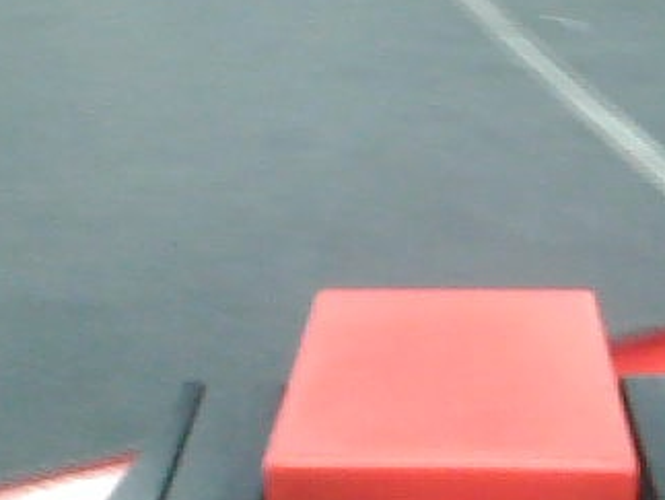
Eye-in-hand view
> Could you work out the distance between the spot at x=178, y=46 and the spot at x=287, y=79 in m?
0.12
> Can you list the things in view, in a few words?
Red block, grey surface, pale line, dark and red-edged parts at the bottom
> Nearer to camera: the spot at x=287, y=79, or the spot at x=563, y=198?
spot at x=563, y=198
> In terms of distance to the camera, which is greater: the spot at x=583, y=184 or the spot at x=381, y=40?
spot at x=381, y=40
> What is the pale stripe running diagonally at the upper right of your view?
A line on the grey surface
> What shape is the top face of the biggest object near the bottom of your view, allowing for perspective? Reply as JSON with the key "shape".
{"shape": "rectangular"}
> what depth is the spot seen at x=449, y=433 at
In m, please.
0.09
